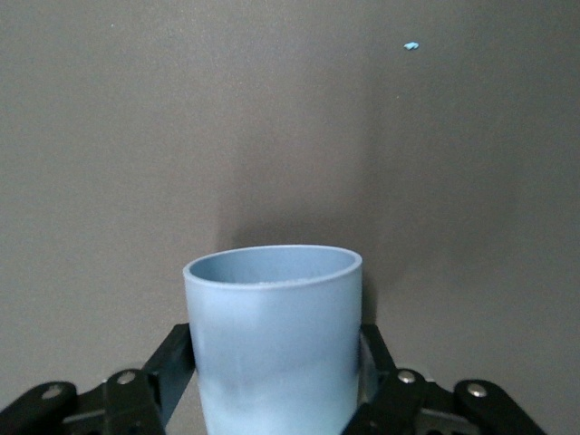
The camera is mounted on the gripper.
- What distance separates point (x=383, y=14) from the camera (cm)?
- 19.1 centimeters
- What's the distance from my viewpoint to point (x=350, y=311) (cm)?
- 14.2 centimeters
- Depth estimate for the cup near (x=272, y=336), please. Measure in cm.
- 12.6 centimeters
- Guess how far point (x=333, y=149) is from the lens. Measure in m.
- 0.192 meters
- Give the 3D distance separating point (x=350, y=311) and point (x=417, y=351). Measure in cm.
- 7.6 centimeters
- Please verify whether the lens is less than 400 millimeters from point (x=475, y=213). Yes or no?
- yes
